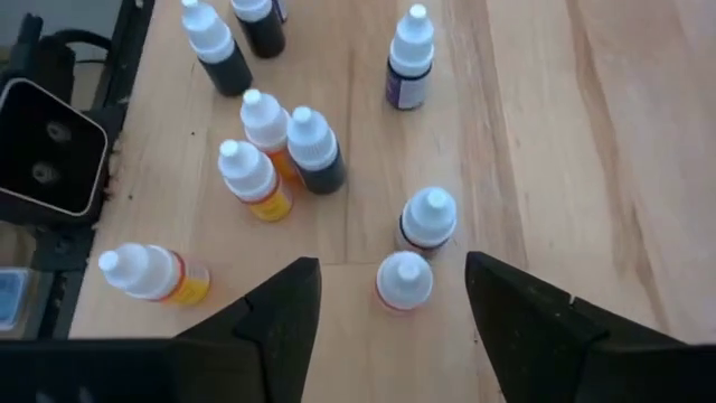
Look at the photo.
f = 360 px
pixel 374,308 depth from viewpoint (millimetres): 142
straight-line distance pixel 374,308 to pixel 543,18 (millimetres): 169
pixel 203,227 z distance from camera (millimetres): 158
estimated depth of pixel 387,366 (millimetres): 135
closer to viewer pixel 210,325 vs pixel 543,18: pixel 210,325
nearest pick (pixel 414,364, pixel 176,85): pixel 414,364
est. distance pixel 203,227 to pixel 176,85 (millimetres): 80
